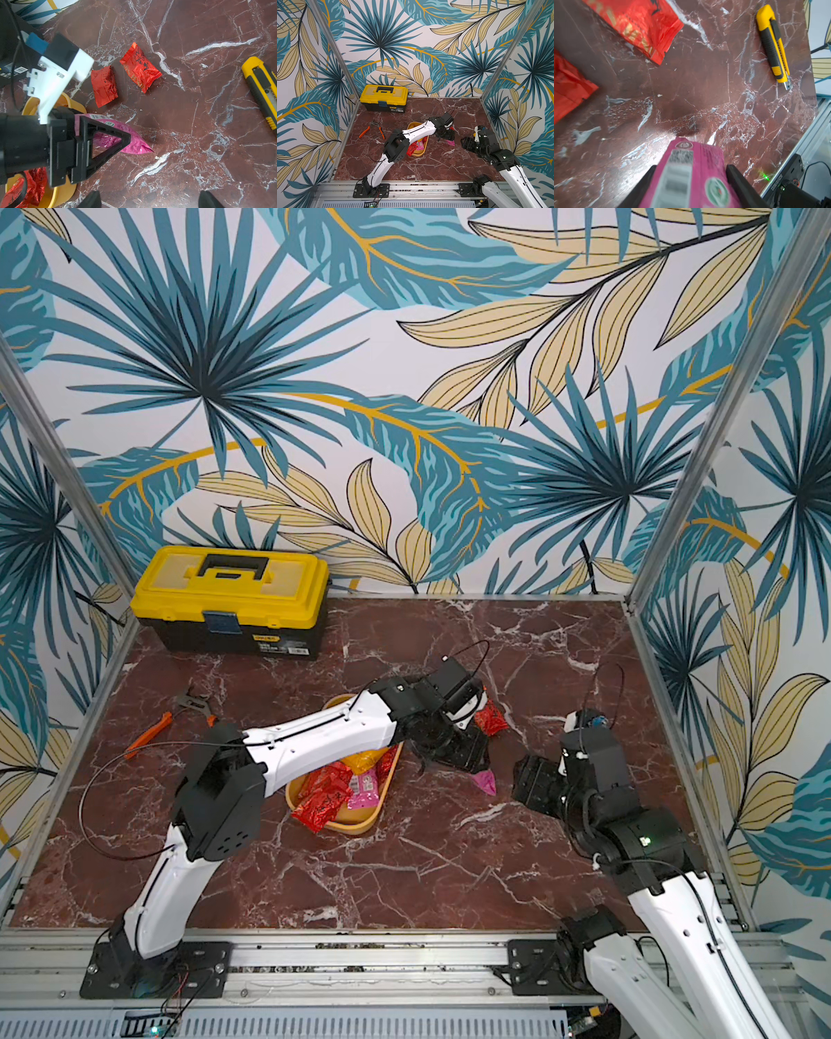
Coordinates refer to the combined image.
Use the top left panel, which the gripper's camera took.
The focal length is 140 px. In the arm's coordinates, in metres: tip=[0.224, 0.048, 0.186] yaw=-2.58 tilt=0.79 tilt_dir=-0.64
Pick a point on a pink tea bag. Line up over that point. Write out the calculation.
Pink tea bag: pixel (138, 144)
Spot straight below the gripper: (181, 172)
Gap right in the picture ≈ -0.063 m
Gap up in the picture ≈ 0.044 m
Picture right, in the arm's axes = (cos(yaw), sin(yaw)) = (cos(-2.58), sin(-2.58)) = (-0.846, -0.533)
Picture up, in the arm's axes = (-sin(yaw), cos(yaw)) = (0.533, -0.846)
Move = gap right × picture right + gap up × picture up = -0.063 × (-0.846, -0.533) + 0.044 × (0.533, -0.846) = (0.077, -0.004) m
Goal = tip + move = (0.224, 0.048) + (0.077, -0.004) = (0.301, 0.044) m
Distance to move = √(0.077² + (-0.004)²) = 0.077 m
Already lined up (within 0.02 m)? 0.077 ≥ 0.02, so no
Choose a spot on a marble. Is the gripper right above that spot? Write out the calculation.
Marble: pixel (189, 178)
Spot straight below the gripper: (181, 172)
Gap right in the picture ≈ 0.014 m
Gap up in the picture ≈ -0.009 m
Picture right, in the arm's axes = (cos(yaw), sin(yaw)) = (cos(-2.58), sin(-2.58)) = (-0.846, -0.533)
Picture up, in the arm's axes = (-sin(yaw), cos(yaw)) = (0.533, -0.846)
Move = gap right × picture right + gap up × picture up = 0.014 × (-0.846, -0.533) + (-0.009) × (0.533, -0.846) = (-0.017, 0.000) m
Goal = tip + move = (0.224, 0.048) + (-0.017, 0.000) = (0.207, 0.048) m
Distance to move = √((-0.017)² + 0.000²) = 0.017 m
Lined up (within 0.02 m)? 0.017 < 0.02, so yes
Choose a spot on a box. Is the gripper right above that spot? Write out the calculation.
Box: pixel (54, 200)
Spot straight below the gripper: (181, 172)
Gap right in the picture ≈ -0.234 m
Gap up in the picture ≈ -0.051 m
Picture right, in the arm's axes = (cos(yaw), sin(yaw)) = (cos(-2.58), sin(-2.58)) = (-0.846, -0.533)
Picture up, in the arm's axes = (-sin(yaw), cos(yaw)) = (0.533, -0.846)
Move = gap right × picture right + gap up × picture up = -0.234 × (-0.846, -0.533) + (-0.051) × (0.533, -0.846) = (0.171, 0.168) m
Goal = tip + move = (0.224, 0.048) + (0.171, 0.168) = (0.395, 0.216) m
Distance to move = √(0.171² + 0.168²) = 0.240 m
Lined up (within 0.02 m)? 0.240 ≥ 0.02, so no
